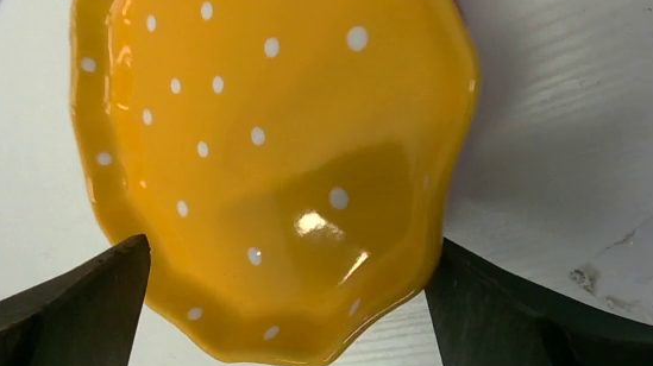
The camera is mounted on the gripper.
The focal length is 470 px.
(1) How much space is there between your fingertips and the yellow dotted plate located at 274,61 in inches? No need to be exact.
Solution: 3 in in a straight line.
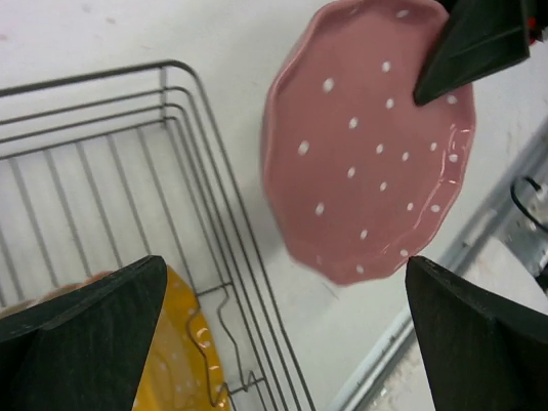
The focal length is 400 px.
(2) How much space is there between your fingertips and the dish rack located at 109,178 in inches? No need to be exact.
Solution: 13 in in a straight line.
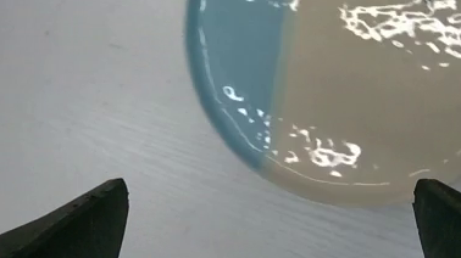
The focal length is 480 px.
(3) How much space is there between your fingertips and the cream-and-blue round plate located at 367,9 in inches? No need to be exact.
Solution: 7 in in a straight line.
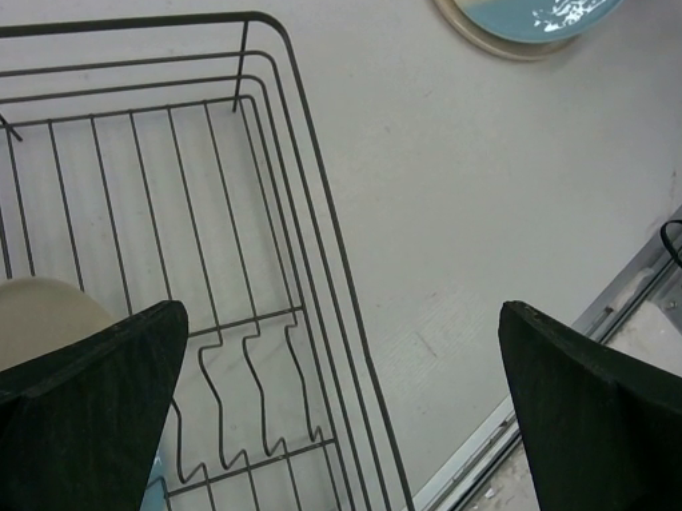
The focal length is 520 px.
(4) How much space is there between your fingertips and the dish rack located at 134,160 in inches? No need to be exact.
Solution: 14 in in a straight line.
